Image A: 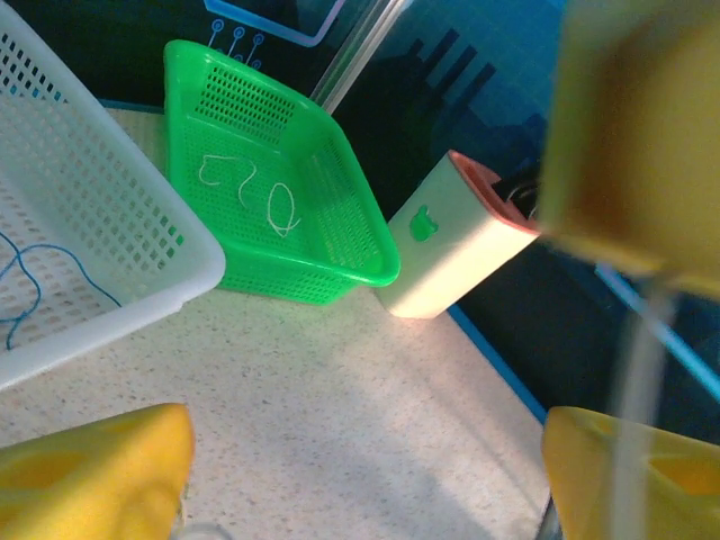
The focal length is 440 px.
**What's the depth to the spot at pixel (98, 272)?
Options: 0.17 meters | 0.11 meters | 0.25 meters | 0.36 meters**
0.36 meters

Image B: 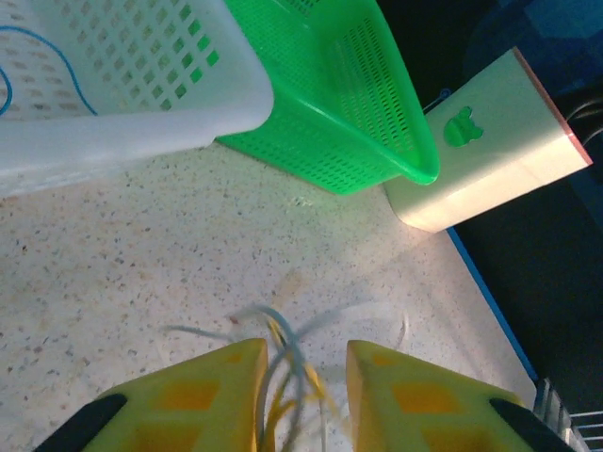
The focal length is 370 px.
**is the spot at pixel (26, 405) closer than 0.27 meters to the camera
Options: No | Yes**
Yes

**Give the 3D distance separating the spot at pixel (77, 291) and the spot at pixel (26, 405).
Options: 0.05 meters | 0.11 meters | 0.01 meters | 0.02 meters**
0.05 meters

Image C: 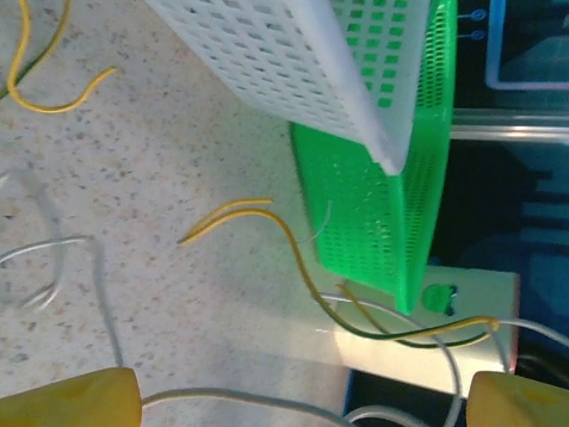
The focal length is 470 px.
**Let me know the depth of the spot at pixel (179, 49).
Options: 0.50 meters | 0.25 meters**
0.25 meters

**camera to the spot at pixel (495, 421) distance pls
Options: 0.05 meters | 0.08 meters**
0.08 meters

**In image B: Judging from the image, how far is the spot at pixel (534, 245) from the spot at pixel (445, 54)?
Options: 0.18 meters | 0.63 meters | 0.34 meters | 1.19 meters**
0.34 meters

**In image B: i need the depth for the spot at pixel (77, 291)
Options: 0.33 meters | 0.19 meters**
0.19 meters

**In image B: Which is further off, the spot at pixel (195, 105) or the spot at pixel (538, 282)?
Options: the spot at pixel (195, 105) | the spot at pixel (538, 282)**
the spot at pixel (538, 282)

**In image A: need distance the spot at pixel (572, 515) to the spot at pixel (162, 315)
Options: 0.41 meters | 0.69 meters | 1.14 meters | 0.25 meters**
0.25 meters

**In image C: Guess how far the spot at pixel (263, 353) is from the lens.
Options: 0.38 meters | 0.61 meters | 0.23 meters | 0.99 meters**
0.38 meters

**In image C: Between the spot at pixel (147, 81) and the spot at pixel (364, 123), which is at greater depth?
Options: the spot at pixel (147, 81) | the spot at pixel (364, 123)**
the spot at pixel (147, 81)

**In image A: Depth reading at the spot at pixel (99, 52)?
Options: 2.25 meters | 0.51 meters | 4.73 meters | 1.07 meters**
0.51 meters

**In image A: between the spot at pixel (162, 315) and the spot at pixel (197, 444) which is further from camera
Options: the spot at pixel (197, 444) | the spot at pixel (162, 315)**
the spot at pixel (197, 444)

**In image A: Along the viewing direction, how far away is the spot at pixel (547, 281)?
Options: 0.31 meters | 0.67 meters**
0.67 meters

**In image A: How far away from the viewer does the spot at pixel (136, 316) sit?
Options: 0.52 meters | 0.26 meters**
0.26 meters

